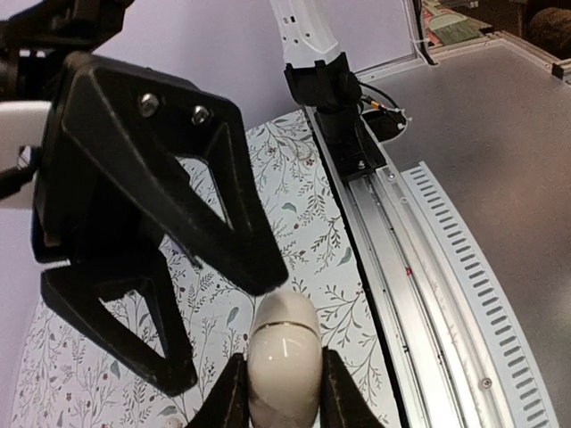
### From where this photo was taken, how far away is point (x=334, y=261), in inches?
approximately 13.5 in

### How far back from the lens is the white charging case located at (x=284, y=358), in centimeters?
approximately 7.1 cm

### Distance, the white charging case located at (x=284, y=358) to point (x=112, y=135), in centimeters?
approximately 7.3 cm

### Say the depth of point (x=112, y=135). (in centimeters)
approximately 7.0 cm

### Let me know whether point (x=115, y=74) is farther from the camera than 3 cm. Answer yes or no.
yes

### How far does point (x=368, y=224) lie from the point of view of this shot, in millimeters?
approximately 357 mm

